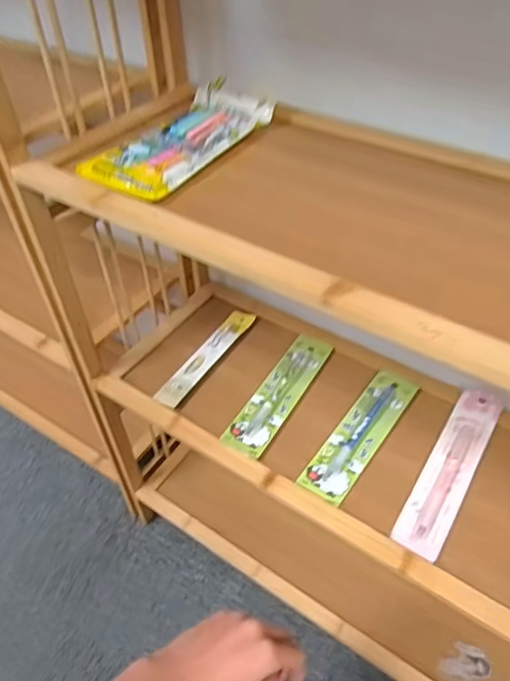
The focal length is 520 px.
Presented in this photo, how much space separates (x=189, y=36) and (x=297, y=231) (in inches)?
11.69

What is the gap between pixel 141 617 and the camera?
79.0cm

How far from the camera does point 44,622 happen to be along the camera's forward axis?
2.575 ft

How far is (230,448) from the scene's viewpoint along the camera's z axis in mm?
548

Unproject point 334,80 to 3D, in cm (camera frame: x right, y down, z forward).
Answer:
(8.0, -26.1, 51.8)

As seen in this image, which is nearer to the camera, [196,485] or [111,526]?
[196,485]

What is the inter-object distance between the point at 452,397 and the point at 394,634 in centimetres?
31.4

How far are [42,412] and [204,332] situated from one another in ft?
1.315

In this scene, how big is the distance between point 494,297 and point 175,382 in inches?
14.99

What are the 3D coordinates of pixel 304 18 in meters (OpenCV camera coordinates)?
(0.047, -0.302, 0.485)

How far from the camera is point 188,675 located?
15.10 inches

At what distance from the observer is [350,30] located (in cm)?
50.5

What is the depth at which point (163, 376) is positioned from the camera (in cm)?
62.2

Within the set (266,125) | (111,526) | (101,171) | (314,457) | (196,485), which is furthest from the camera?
(111,526)

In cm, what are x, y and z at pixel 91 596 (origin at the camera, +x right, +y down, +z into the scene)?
(-25.6, 39.9, 80.7)

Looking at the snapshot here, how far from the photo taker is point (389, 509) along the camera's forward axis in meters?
0.506

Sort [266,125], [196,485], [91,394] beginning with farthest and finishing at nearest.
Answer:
[196,485], [91,394], [266,125]

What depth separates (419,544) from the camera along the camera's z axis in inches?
18.88

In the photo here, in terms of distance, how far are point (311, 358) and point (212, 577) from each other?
43.2 cm

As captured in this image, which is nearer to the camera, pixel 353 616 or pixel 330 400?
pixel 330 400

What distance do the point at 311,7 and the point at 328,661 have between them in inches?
32.32

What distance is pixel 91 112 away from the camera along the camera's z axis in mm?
506
